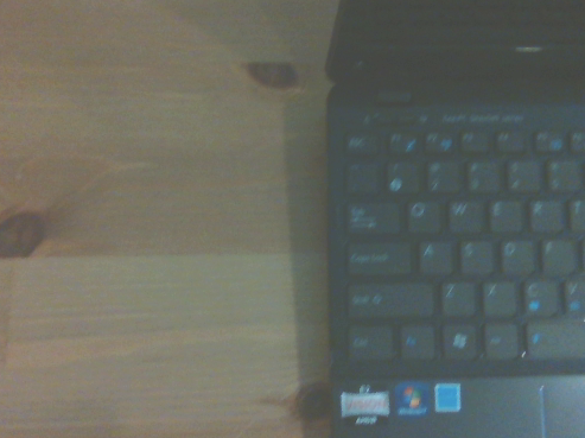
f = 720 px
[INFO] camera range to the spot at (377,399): 300 millimeters
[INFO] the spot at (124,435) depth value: 307 millimeters
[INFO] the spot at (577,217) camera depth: 318 millimeters
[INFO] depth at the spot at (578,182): 322 millimeters
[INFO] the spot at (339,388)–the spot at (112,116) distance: 163 millimeters
